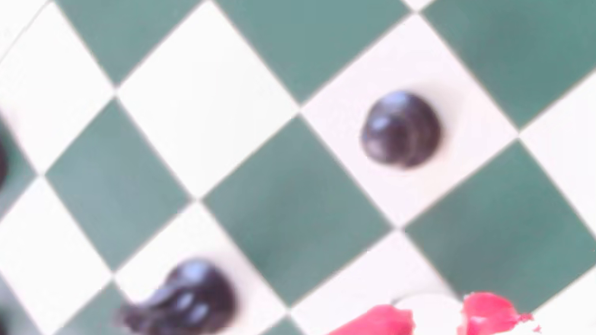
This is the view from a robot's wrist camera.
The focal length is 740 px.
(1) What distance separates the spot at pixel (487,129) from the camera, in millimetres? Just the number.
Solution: 168
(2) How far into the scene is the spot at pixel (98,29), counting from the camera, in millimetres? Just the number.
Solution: 194
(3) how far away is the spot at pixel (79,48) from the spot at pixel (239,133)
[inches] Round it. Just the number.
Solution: 2
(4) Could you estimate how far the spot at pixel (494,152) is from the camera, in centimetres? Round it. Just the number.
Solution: 17
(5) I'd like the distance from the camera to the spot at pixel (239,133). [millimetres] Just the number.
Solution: 186
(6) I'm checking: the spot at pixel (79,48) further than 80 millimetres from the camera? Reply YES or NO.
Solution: YES
